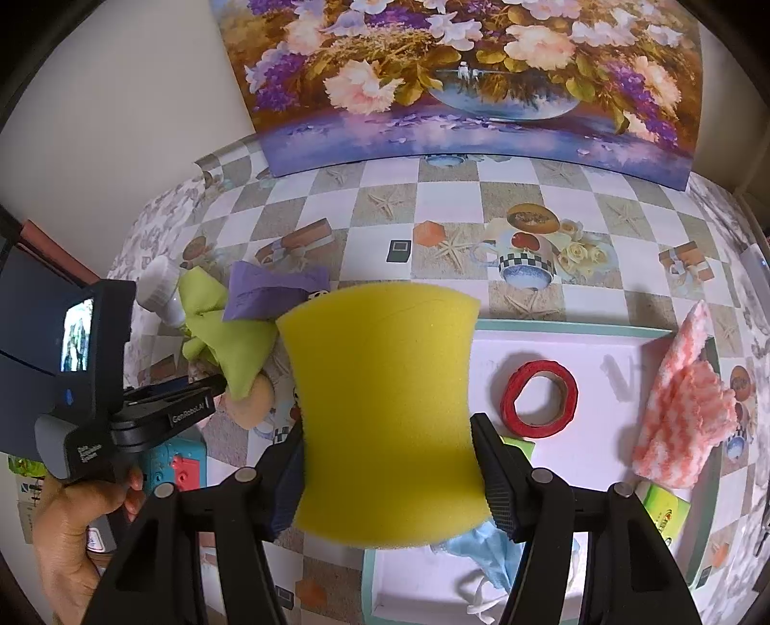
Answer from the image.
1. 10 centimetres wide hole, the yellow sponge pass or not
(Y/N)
Y
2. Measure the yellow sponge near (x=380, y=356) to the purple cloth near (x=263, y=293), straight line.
~18.1 centimetres
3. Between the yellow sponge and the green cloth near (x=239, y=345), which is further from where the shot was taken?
The green cloth
